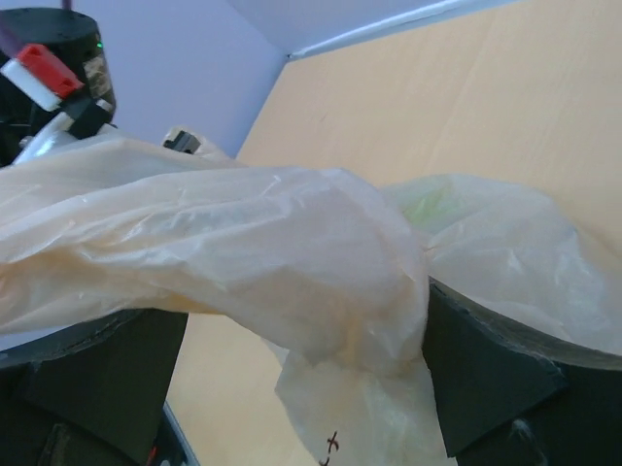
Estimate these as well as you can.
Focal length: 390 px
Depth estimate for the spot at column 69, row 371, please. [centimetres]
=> ~7.8 centimetres
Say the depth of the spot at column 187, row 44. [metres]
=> ~0.784 metres
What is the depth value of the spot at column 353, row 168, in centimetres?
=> ~53.8 centimetres
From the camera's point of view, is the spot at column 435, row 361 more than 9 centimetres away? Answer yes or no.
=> yes
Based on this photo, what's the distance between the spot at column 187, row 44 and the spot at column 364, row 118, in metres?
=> ~0.458 metres
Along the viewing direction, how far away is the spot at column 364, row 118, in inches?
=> ~22.3 inches
